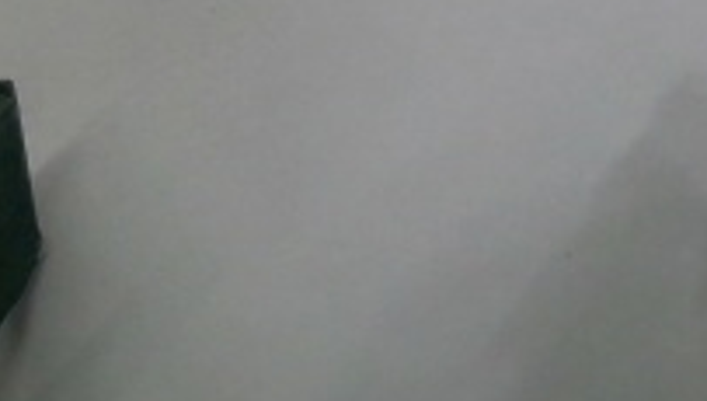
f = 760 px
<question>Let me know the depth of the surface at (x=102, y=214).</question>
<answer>That's 3.9 in.</answer>
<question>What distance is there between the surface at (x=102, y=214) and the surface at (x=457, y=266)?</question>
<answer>Just about 1.9 in.</answer>
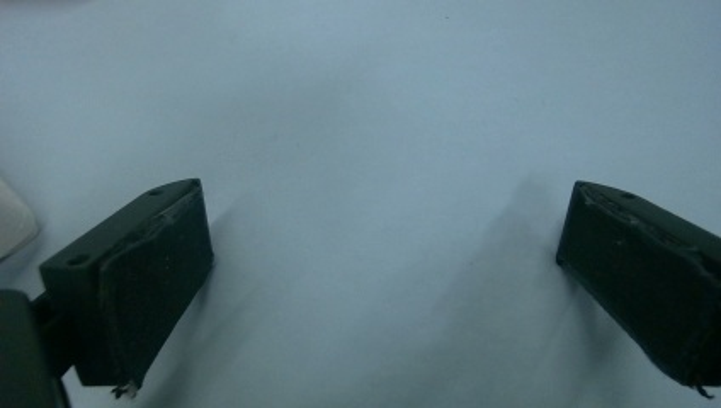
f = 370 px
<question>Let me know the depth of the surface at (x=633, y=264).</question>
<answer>That's 2.7 in.</answer>
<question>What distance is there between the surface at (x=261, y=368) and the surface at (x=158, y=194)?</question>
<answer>Just about 1.8 in.</answer>
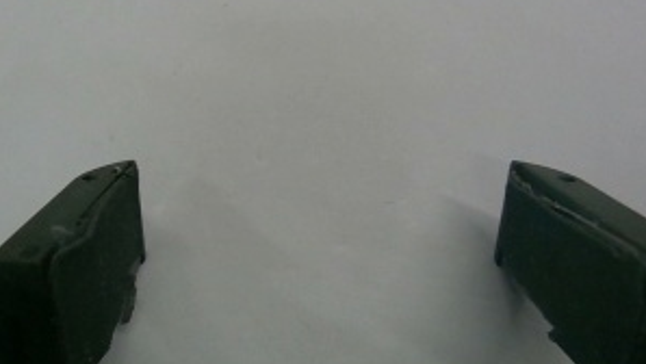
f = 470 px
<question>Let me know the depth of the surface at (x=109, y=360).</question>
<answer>That's 3.8 in.</answer>
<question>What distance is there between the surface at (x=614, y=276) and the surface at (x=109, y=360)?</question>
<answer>Just about 3.6 in.</answer>
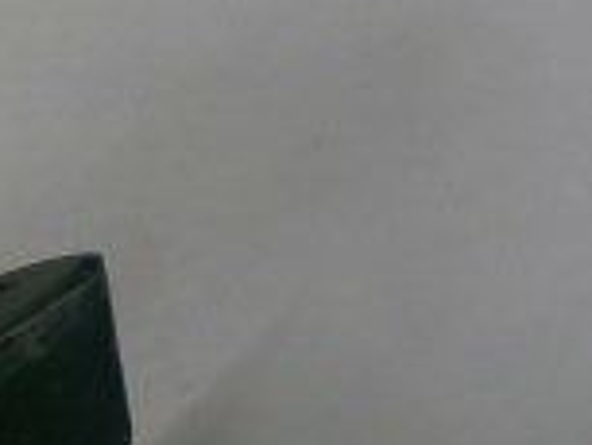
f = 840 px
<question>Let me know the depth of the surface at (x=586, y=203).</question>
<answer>That's 4.6 in.</answer>
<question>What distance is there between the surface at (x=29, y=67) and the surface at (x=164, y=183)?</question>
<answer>Just about 1.3 in.</answer>
